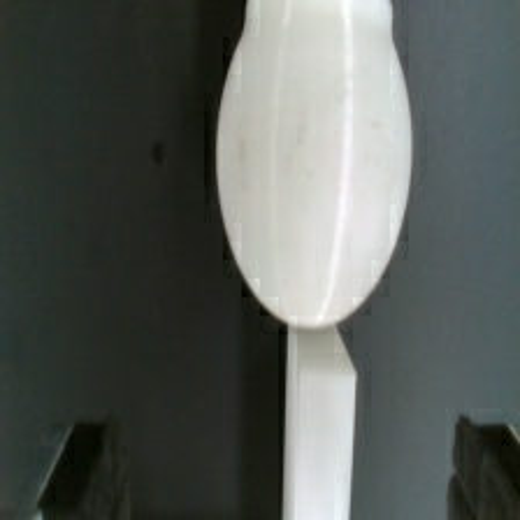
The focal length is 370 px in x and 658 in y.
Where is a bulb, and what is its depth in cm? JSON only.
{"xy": [321, 163], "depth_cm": 9.8}
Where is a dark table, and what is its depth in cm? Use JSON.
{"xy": [94, 233], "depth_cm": 15.0}
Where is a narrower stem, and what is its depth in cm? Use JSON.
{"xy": [319, 419], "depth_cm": 13.3}
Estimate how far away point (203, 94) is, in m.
0.145
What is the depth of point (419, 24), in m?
0.147
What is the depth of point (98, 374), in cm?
15.7
